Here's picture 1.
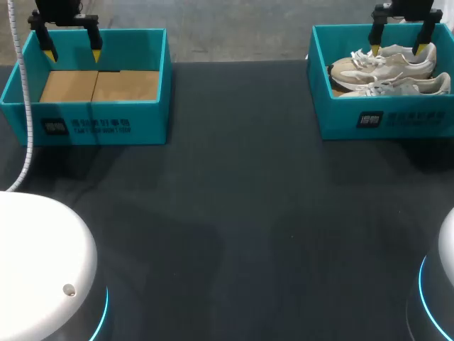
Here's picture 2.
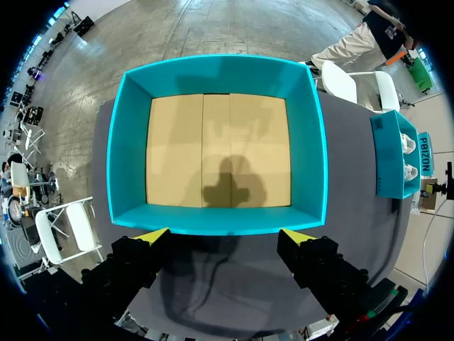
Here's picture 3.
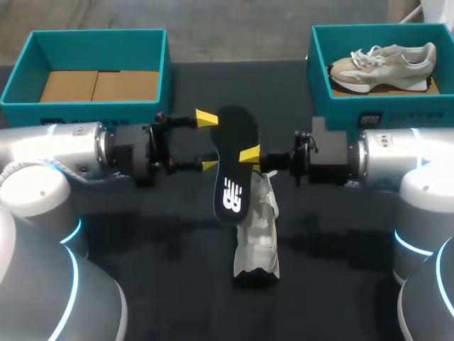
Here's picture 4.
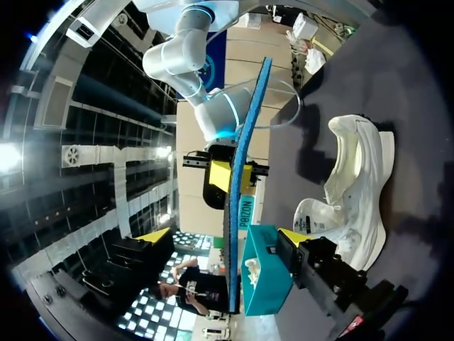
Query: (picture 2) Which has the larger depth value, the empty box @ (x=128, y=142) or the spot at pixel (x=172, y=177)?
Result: the spot at pixel (x=172, y=177)
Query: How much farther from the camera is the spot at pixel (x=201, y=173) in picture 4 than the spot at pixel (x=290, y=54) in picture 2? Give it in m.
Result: 1.17 m
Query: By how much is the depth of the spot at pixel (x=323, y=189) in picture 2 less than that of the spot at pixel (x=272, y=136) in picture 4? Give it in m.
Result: 0.71 m
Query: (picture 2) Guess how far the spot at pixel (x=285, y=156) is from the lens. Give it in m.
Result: 0.34 m
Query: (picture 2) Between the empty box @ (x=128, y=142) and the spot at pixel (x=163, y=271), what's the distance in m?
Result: 0.36 m
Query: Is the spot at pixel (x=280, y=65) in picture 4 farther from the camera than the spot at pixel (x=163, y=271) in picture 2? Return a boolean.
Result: true
